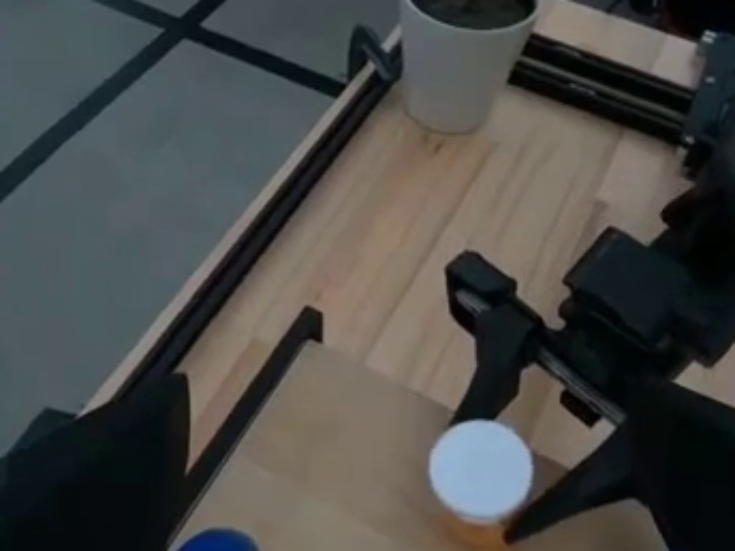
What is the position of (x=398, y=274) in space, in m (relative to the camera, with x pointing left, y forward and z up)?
(-0.028, 0.626, 0.001)

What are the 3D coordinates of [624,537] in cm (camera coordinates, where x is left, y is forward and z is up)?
(-13.4, 35.7, -13.7)

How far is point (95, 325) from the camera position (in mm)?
1531

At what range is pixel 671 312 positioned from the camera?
0.958ft

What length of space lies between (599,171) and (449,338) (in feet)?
0.868

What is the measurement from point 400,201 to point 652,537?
397mm

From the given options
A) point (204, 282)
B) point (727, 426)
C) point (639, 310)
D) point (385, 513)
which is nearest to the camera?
point (727, 426)

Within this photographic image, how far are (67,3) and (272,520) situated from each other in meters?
2.305

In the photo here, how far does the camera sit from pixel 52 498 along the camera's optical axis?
65mm

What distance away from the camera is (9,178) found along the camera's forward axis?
1.770 m

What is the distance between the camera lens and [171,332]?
0.555 metres

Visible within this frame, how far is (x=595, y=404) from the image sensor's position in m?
0.336

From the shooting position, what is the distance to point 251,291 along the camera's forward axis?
60.2 cm

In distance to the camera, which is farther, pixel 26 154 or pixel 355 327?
pixel 26 154

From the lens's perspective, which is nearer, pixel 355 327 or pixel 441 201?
pixel 355 327

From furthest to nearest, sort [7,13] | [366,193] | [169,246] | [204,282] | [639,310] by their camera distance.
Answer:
[7,13]
[169,246]
[366,193]
[204,282]
[639,310]

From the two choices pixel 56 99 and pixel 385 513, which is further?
pixel 56 99

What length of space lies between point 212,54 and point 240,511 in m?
1.976

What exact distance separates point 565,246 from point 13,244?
56.43 inches

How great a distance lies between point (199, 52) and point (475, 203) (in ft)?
5.505

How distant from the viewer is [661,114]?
29.72 inches

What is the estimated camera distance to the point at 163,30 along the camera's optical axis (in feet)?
7.077

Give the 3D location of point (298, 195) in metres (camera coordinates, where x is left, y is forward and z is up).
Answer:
(0.066, 0.659, 0.076)
